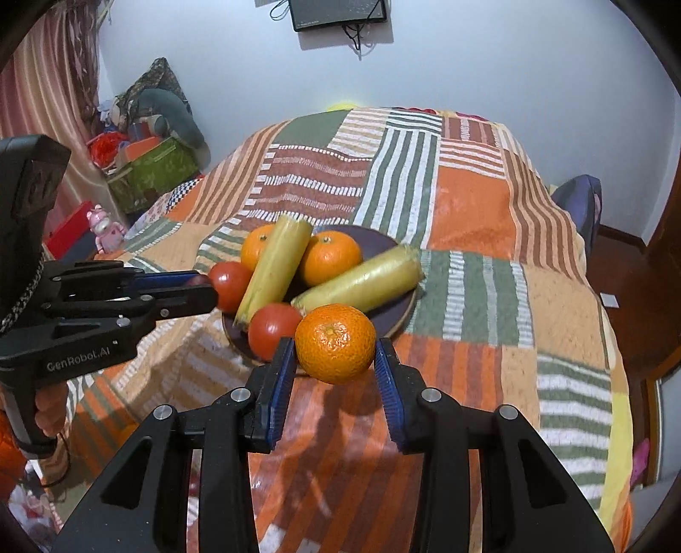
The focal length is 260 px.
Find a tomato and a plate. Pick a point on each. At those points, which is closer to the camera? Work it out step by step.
Tomato: at (275, 321), depth ≈ 18.5 cm
Plate: at (388, 317), depth ≈ 20.6 cm
Depths: 18.5 < 20.6
Closer: tomato
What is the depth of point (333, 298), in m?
0.206
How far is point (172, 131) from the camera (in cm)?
111.1
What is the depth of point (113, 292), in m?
0.132
